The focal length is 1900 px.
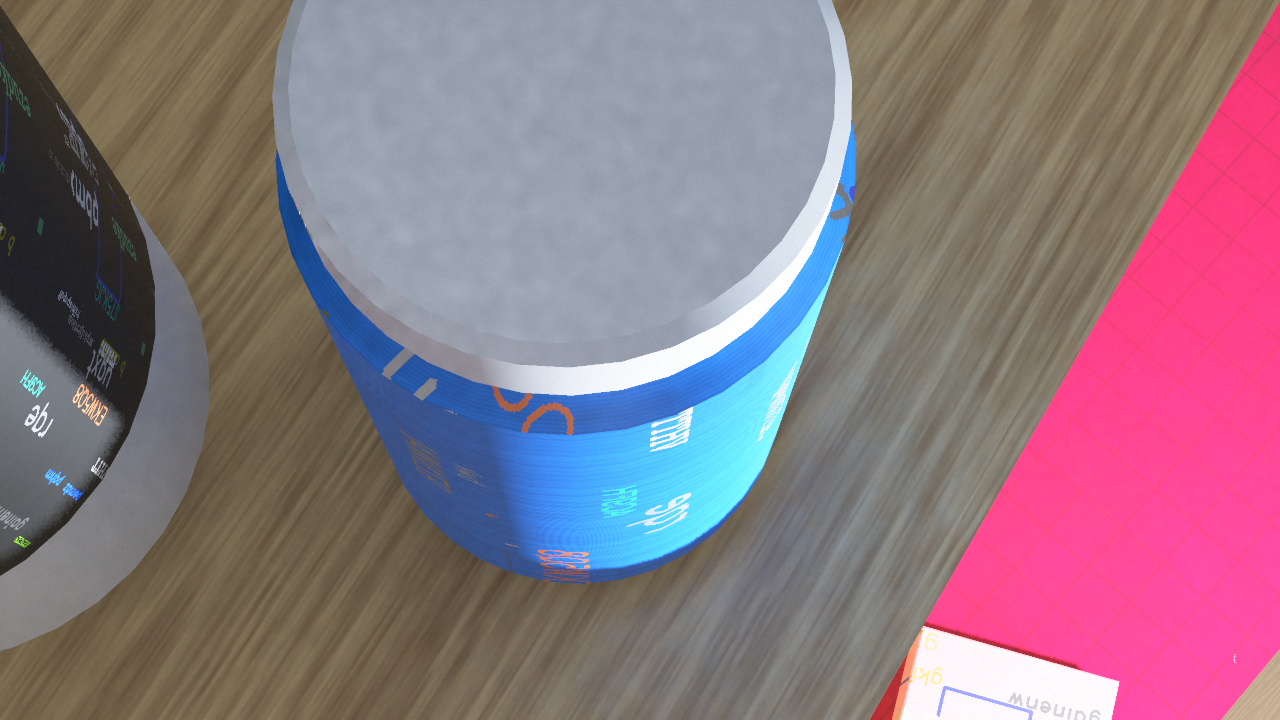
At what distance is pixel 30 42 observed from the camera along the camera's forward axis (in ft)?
1.108

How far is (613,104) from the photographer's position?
199 millimetres

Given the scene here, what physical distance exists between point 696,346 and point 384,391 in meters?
0.043

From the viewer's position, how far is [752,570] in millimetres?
314

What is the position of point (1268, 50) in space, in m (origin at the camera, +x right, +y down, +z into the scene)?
(0.314, -0.155, 0.949)

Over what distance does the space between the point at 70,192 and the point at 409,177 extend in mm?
64

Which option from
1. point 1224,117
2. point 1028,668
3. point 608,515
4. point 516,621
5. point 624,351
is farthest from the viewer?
point 1224,117

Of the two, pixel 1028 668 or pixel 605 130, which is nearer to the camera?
pixel 605 130

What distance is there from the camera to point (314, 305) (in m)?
0.325

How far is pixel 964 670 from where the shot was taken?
0.832 m

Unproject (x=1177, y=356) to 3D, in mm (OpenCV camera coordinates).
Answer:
(256, -2, 904)

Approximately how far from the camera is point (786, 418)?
321 millimetres

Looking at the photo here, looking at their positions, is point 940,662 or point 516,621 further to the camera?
point 940,662

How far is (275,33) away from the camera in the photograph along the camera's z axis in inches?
13.35

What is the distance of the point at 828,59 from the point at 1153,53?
159 millimetres

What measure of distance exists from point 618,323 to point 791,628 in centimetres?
13.1

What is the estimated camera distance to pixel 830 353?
1.063ft
